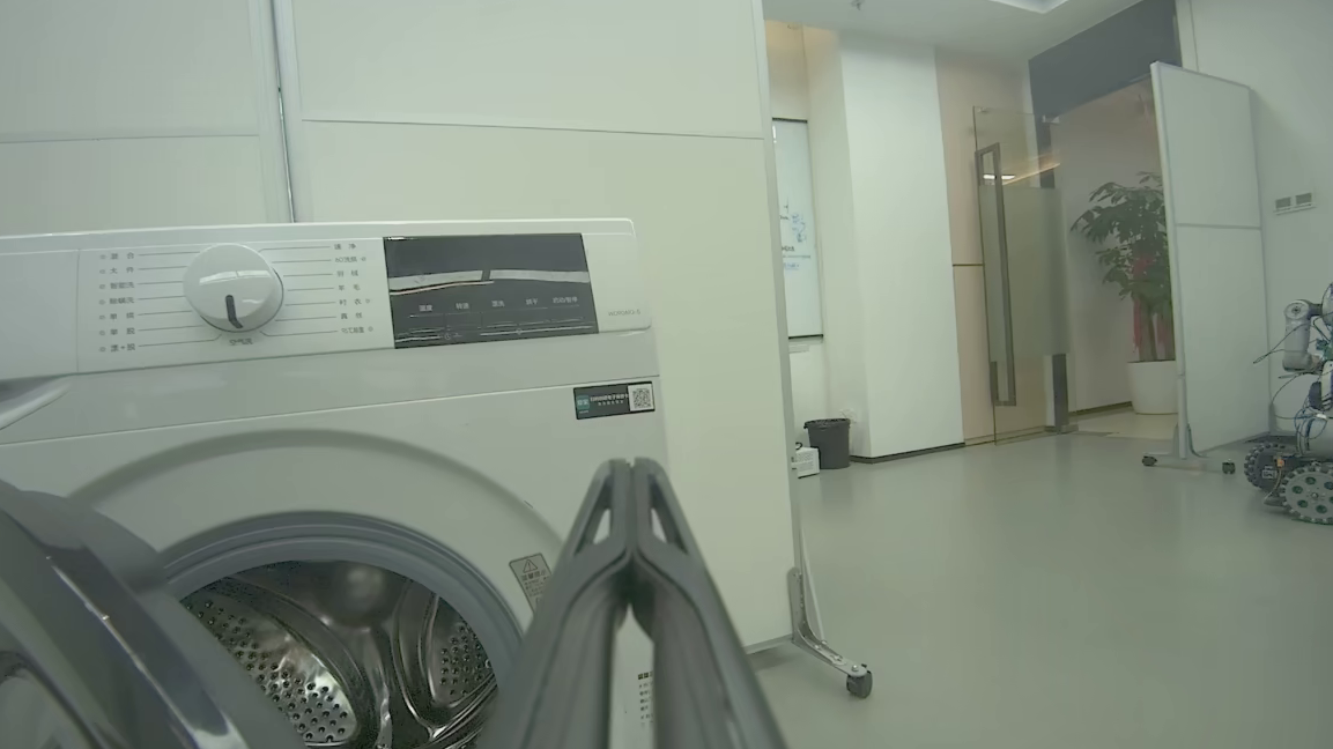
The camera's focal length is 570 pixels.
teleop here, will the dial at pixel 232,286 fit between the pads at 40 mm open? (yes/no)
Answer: No.
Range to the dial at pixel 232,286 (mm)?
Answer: That's 316 mm.
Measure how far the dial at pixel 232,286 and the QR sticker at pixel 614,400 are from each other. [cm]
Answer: I'd say 24.0 cm.
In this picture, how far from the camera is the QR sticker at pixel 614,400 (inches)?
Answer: The depth is 16.0 in.
